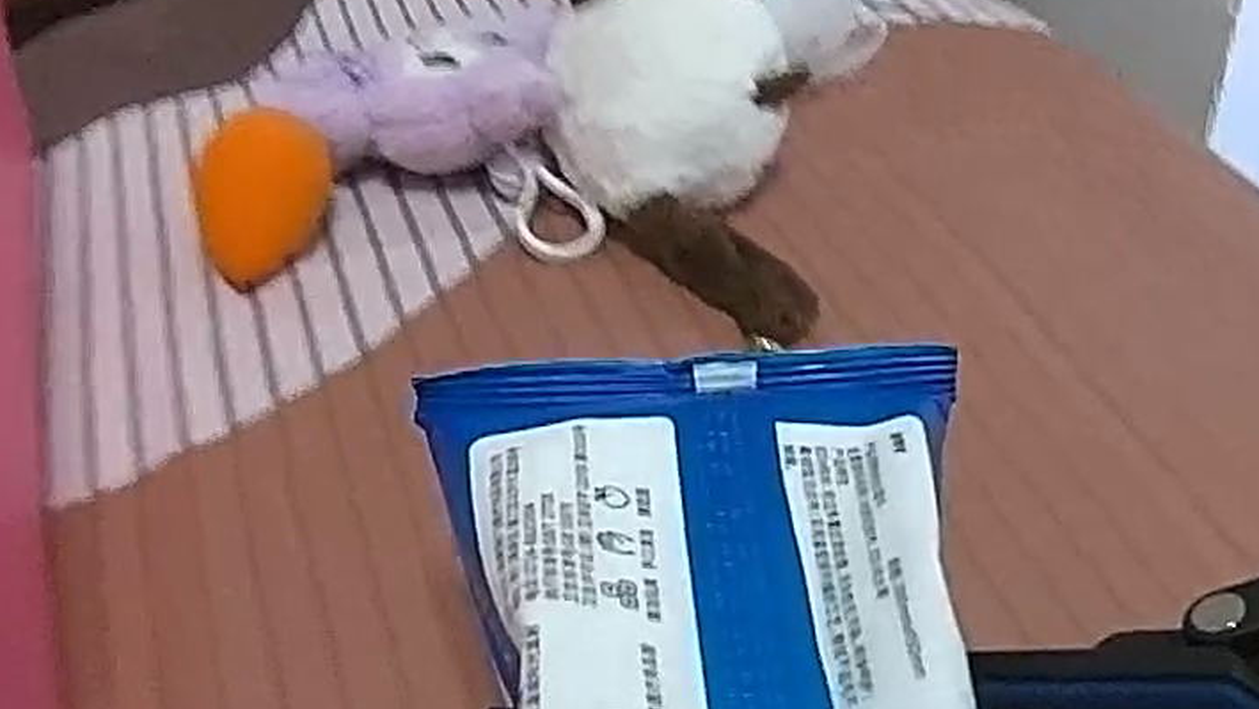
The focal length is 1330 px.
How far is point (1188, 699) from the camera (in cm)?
15.3
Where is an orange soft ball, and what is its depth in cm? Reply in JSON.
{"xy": [267, 164], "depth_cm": 34.4}
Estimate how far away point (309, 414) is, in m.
0.32
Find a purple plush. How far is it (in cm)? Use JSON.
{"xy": [444, 100], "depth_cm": 36.9}
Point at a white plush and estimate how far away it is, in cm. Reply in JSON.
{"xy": [661, 59], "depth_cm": 35.3}
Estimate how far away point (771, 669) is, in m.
0.15
